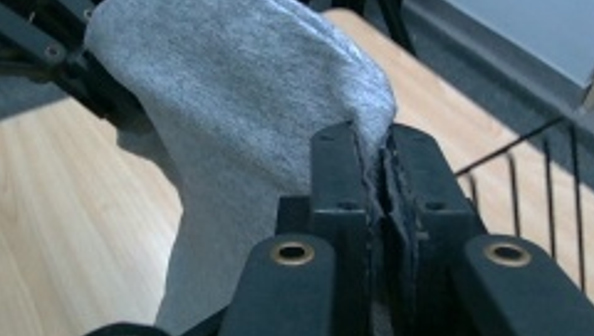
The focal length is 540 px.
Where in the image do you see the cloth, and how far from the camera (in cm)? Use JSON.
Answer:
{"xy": [246, 70], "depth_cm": 12.6}

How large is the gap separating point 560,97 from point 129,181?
1.377 metres

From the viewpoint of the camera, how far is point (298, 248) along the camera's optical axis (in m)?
0.071

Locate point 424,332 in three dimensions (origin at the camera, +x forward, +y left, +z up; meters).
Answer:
(0.079, -0.019, -0.024)

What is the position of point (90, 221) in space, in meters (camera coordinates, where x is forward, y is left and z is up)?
(0.485, 0.181, -0.046)

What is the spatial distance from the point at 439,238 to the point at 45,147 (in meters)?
0.541

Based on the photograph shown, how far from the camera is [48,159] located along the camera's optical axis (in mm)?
532

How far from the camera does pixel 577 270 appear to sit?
1.505 ft

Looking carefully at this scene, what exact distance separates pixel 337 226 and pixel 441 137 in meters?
0.514

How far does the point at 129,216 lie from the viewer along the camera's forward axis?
0.490m

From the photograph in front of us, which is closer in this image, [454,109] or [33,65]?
[33,65]

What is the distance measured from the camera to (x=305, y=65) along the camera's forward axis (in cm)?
11.5

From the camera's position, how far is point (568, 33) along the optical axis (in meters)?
1.419

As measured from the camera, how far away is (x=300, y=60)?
0.379ft

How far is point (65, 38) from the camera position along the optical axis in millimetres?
220

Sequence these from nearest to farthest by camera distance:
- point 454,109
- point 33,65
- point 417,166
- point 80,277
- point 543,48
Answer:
point 417,166 → point 33,65 → point 80,277 → point 454,109 → point 543,48

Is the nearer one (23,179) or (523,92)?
(23,179)

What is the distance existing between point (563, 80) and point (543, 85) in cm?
6.2
